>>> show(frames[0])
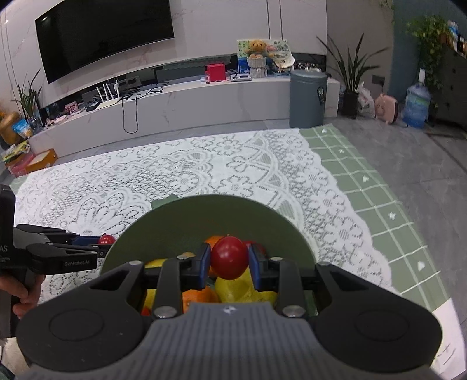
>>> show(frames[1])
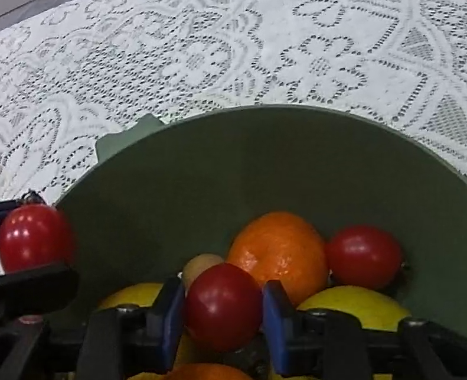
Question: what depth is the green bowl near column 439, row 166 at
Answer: approx. 5.3 inches

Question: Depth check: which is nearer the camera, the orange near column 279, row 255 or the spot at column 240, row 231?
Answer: the orange near column 279, row 255

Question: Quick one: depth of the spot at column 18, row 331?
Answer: approx. 3.2 inches

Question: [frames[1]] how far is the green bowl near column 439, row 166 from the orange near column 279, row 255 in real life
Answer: approx. 2.9 inches

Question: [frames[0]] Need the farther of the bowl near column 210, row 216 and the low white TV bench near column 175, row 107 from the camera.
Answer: the low white TV bench

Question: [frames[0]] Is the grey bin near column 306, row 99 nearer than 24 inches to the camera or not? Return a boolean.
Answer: false

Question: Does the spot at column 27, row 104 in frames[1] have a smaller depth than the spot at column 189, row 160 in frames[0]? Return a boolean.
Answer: true

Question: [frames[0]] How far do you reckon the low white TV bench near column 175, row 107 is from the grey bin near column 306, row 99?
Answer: approx. 35.6 inches

